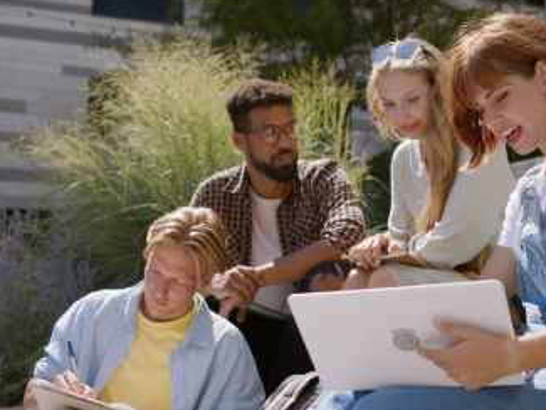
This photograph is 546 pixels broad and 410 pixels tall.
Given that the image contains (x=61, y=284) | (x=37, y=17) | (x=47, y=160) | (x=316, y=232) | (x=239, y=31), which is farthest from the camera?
(x=37, y=17)

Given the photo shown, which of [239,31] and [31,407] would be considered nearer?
[31,407]

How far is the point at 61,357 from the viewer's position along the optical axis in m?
2.77

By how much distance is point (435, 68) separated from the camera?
3053mm

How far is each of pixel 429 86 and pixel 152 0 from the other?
638 inches

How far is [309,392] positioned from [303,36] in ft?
29.1

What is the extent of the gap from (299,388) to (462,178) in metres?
0.94

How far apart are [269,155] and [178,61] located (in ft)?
9.07

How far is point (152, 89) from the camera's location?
5.56 metres

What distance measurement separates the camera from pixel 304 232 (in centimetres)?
371

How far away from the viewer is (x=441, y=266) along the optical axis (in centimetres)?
285

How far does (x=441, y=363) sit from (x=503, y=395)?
0.20 metres

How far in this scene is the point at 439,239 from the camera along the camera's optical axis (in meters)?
2.82

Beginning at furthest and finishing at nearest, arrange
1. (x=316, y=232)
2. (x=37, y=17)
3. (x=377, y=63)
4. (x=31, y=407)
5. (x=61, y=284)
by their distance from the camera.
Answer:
1. (x=37, y=17)
2. (x=61, y=284)
3. (x=316, y=232)
4. (x=377, y=63)
5. (x=31, y=407)

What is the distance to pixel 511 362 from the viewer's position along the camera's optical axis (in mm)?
1761

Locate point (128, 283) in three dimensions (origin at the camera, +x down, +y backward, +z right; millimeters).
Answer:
(434, -5008, -801)

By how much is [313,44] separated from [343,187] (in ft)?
24.4

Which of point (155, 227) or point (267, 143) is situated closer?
point (155, 227)

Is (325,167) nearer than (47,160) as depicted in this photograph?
Yes

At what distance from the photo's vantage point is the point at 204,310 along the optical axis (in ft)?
9.54

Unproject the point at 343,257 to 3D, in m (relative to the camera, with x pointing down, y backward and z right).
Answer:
(0.19, -3.20, 0.25)

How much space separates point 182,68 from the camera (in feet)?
18.9

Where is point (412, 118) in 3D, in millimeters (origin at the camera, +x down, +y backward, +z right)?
(-291, -3035, 469)
